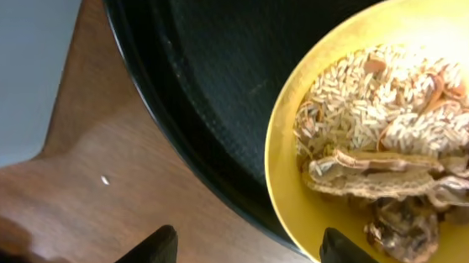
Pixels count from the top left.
Does the yellow bowl seen at [461, 22] lie left or right of the jaws?
Right.
Along the approach axis only, how far from the fingertips to the yellow bowl seen at [461, 22], in cm? Round it.
5 centimeters.
